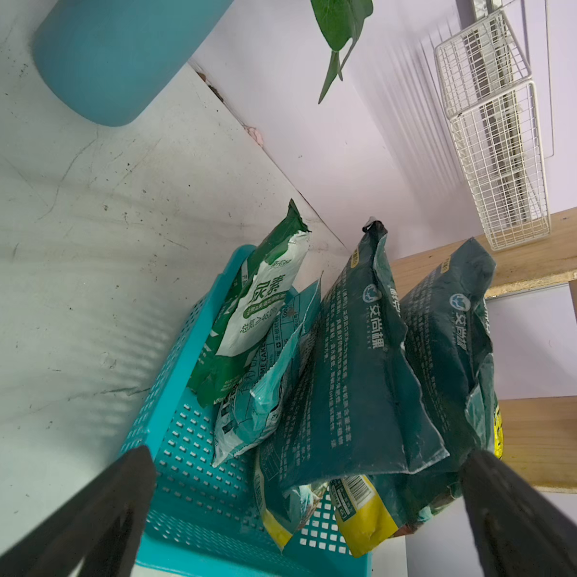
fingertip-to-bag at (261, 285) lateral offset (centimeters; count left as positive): +4
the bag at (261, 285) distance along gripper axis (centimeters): 18
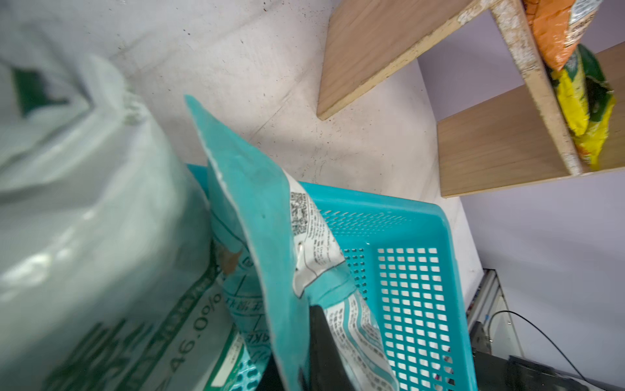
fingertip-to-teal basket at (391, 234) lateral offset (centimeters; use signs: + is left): -12
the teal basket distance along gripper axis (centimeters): 18
